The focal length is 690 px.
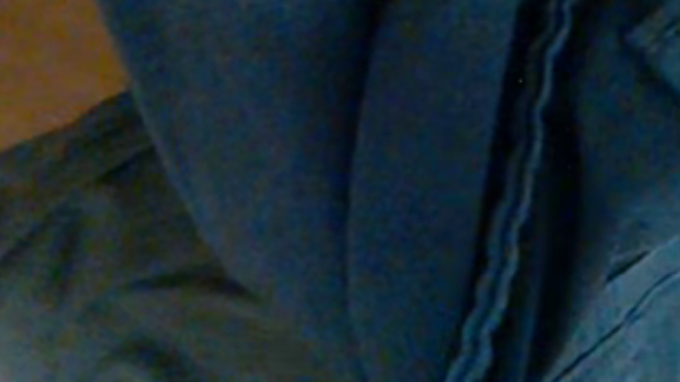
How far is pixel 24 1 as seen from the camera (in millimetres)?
405

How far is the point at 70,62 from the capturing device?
396 mm

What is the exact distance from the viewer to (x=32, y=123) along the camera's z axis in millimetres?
392

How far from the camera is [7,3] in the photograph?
0.41 metres

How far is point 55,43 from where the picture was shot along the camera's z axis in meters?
0.40
